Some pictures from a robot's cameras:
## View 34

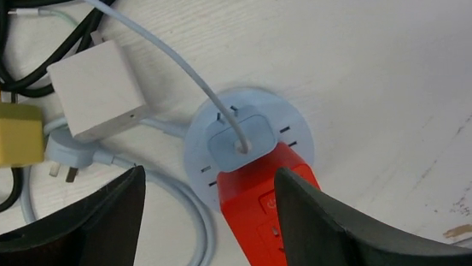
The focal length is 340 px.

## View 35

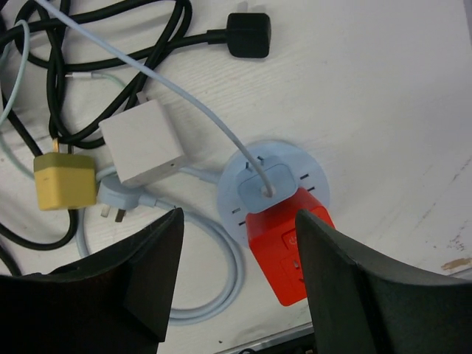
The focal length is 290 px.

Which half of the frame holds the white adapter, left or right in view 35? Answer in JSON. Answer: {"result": "left"}
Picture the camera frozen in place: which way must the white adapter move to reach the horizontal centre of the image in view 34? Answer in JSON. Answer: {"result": "right"}
